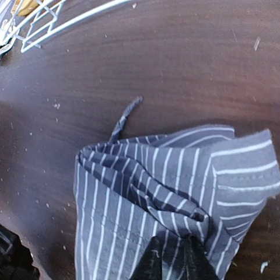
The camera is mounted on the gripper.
the underwear @ column 173, row 193 depth value = 10.0 cm
wrist cam up-down from the gripper axis to the underwear @ column 173, row 193 = up by 2.1 cm
